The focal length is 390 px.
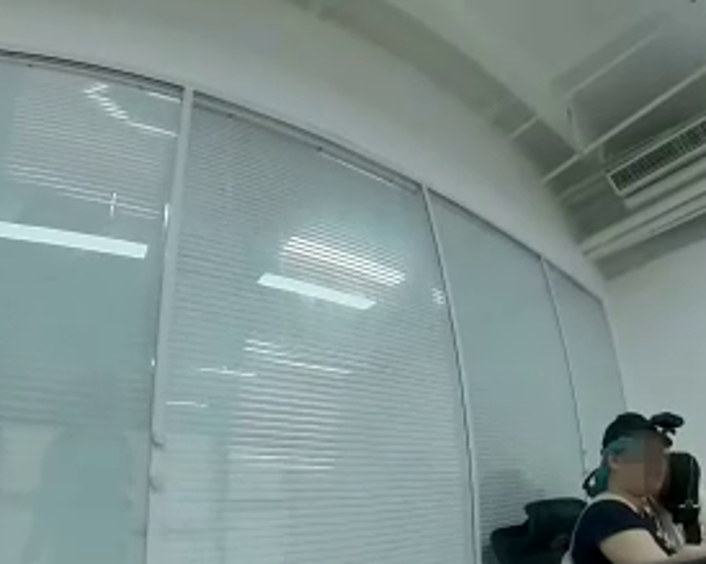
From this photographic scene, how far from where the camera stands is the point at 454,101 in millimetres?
2847

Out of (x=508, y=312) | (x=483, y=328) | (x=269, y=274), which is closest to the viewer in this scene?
(x=269, y=274)

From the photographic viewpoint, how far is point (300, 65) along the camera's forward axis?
1.80 metres

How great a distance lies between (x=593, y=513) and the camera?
0.96 metres

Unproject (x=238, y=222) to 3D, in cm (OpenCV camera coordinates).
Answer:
(-32.3, -18.1, 112.4)

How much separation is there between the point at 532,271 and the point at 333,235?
1.47m

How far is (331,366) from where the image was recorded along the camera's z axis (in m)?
1.09

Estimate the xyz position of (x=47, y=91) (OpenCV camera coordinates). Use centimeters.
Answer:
(-84.5, -64.4, 94.2)

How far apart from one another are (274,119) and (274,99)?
153mm

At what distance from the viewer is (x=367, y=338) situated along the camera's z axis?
1228 mm

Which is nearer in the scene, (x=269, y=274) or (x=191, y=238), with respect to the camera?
(x=191, y=238)

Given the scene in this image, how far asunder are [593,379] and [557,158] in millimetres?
1935

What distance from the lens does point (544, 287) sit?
2379mm

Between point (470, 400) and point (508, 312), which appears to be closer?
point (470, 400)

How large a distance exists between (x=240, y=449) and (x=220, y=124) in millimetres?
1057

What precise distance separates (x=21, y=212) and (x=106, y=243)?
0.23m

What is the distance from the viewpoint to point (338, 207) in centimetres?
143.8

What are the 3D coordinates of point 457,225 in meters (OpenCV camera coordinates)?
(0.491, -0.273, 1.946)

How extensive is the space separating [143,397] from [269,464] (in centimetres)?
34.5

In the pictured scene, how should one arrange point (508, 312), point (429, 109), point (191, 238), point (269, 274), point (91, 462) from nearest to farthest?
point (91, 462)
point (191, 238)
point (269, 274)
point (508, 312)
point (429, 109)

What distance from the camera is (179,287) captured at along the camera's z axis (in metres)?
0.91

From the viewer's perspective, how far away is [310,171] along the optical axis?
1443 mm

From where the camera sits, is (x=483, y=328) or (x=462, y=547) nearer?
(x=462, y=547)
